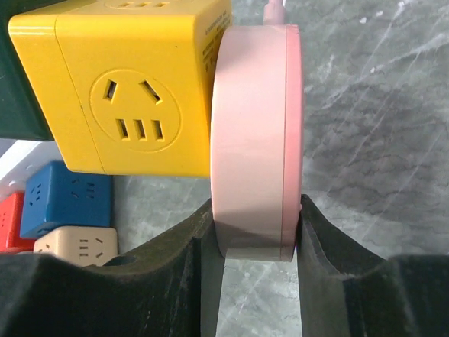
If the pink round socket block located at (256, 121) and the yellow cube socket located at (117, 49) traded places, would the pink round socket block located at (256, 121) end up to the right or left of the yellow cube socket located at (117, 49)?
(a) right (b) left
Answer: (b) left
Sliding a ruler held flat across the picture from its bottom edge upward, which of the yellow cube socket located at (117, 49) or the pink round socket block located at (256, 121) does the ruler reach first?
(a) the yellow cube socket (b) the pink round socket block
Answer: (b) the pink round socket block
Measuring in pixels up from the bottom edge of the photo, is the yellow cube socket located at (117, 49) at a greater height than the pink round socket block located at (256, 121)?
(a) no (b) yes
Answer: (b) yes
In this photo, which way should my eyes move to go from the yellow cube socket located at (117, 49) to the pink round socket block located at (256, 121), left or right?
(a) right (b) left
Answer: (a) right
